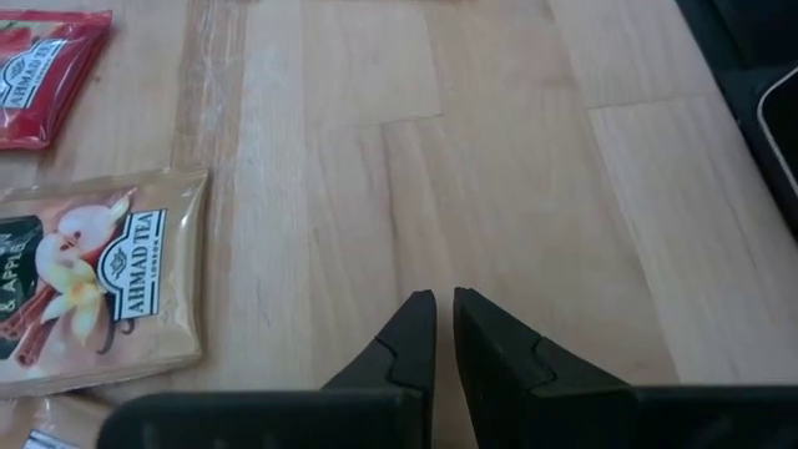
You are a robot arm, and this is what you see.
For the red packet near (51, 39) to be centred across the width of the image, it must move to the right.
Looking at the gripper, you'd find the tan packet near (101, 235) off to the left in this shot.
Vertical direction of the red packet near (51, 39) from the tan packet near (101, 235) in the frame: up
